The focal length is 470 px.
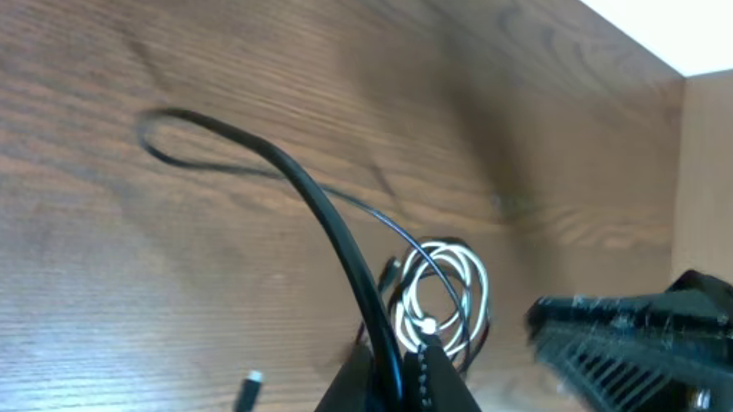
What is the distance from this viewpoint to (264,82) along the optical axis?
1.268ft

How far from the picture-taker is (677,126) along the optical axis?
0.850 m

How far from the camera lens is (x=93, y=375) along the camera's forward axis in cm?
32.7

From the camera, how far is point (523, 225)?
0.585 m

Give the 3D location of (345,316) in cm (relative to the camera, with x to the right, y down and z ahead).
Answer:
(-1.9, 10.4, 43.9)

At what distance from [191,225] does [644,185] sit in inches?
29.55

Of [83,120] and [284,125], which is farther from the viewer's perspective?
[284,125]

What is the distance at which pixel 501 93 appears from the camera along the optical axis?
1.820 feet

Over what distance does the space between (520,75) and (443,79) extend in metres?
0.137

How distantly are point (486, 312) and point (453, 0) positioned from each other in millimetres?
360

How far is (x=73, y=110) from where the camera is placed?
12.41 inches

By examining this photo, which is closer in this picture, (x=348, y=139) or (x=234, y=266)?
(x=234, y=266)

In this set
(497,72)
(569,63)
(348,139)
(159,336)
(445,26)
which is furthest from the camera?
(569,63)

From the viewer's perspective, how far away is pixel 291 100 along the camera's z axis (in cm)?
40.1

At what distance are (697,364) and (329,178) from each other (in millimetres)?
318

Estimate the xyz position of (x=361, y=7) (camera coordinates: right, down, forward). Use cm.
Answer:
(-0.4, -18.6, 43.7)

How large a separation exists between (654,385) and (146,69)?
0.355m

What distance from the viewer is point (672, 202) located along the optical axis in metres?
0.844

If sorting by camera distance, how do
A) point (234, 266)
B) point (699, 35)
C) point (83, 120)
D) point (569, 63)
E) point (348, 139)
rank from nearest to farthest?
point (83, 120)
point (234, 266)
point (348, 139)
point (569, 63)
point (699, 35)

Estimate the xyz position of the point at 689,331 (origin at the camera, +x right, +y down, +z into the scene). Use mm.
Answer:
(128, 50, 175)

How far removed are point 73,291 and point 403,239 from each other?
10.97 inches

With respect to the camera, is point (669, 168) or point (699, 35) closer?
point (699, 35)

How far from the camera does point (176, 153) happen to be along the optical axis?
0.351m
